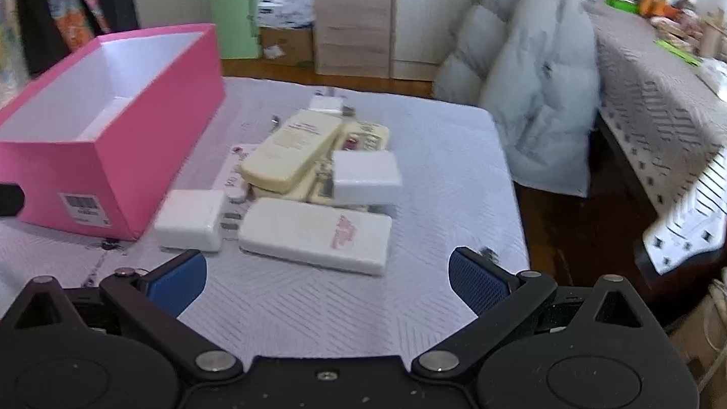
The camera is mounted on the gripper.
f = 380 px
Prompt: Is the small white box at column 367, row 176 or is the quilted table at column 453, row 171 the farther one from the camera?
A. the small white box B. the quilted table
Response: B

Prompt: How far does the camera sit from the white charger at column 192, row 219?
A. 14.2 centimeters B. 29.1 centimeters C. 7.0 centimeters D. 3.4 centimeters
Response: B

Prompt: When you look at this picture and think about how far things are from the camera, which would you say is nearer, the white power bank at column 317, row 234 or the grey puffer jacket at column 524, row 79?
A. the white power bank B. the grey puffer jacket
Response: A

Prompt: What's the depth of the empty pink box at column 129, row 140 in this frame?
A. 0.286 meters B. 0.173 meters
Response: A

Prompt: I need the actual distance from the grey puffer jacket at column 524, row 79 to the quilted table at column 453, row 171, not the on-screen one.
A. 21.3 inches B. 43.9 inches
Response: A

